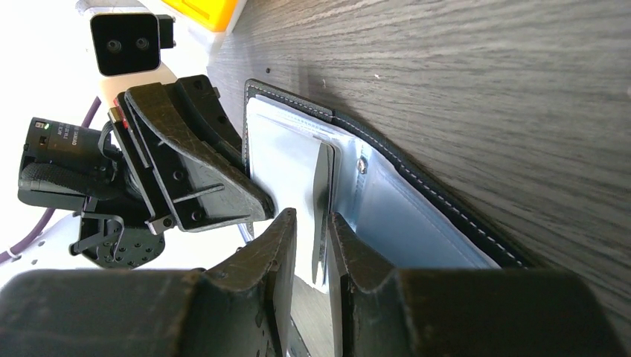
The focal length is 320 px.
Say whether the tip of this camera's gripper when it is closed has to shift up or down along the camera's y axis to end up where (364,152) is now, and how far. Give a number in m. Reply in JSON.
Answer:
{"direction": "up", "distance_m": 0.028}

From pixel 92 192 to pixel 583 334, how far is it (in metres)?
0.311

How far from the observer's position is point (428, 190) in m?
0.101

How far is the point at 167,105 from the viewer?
20.5 cm

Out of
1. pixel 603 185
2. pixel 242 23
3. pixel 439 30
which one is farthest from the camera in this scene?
pixel 242 23

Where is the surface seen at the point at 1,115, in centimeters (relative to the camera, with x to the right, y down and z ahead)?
(-54.0, -11.0, 54.7)

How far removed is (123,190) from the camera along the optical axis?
287mm

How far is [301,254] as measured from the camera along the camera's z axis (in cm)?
16.8

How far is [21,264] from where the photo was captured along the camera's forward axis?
0.961ft

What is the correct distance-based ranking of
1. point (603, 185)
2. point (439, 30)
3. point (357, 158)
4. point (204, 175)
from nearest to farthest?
point (603, 185)
point (439, 30)
point (357, 158)
point (204, 175)

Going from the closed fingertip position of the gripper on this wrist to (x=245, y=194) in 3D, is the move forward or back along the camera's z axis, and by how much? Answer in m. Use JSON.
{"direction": "forward", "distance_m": 0.028}

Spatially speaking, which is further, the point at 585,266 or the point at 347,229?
the point at 347,229

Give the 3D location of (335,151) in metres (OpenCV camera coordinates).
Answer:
(0.008, -0.012, 0.136)

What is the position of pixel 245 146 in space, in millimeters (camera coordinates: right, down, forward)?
(-40, -19, 179)

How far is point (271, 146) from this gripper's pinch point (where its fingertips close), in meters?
0.040

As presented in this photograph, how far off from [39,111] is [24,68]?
2.84 inches

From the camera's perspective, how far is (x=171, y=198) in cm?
20.6

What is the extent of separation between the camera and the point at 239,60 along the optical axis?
0.314 meters

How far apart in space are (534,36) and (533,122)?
0.055 ft

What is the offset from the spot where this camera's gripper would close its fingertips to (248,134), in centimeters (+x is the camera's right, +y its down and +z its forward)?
(-3.4, -4.1, 2.2)

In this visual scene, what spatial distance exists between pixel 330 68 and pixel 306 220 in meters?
0.072

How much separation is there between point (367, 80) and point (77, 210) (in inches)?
11.06

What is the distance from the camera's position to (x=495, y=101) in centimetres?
7.3

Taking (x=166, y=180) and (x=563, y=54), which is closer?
(x=563, y=54)

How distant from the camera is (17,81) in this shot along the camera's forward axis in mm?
542

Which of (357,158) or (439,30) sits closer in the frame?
(439,30)

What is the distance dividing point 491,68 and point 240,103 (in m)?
0.323
